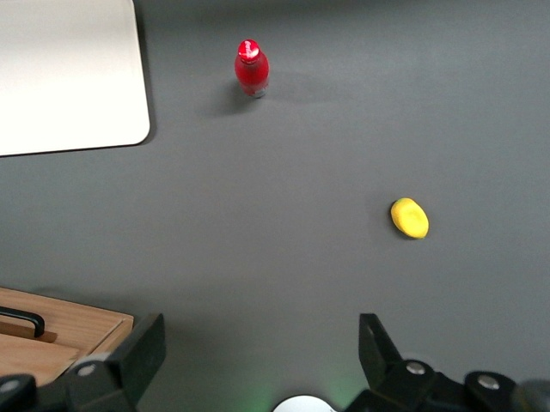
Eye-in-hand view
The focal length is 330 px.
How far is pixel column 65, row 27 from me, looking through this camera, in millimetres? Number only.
581
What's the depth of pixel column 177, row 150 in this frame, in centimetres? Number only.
61.8
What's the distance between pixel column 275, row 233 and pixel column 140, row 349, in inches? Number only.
20.9
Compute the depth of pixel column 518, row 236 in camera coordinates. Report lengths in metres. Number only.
0.672
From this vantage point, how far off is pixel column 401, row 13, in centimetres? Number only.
60.7
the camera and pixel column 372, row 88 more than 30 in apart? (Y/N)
N
